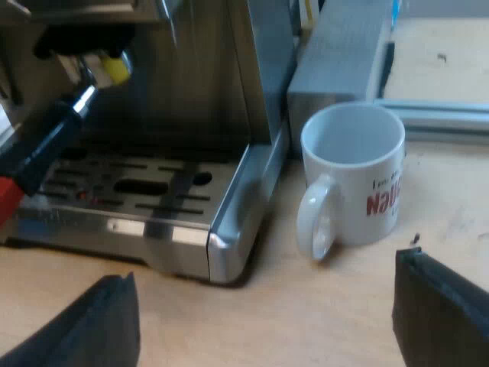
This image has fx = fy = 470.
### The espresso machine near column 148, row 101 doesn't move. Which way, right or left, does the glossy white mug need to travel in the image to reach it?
Left

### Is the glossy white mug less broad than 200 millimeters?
Yes

